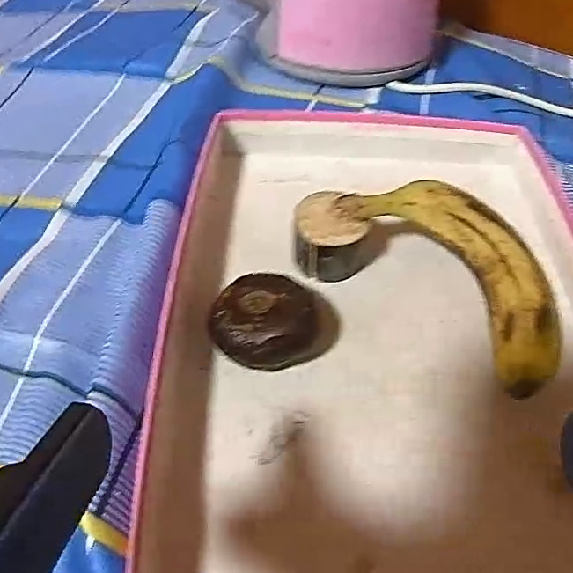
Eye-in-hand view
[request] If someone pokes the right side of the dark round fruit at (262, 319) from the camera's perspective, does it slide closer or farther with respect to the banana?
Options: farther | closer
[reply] farther
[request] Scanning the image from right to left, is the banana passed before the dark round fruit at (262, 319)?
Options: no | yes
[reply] yes
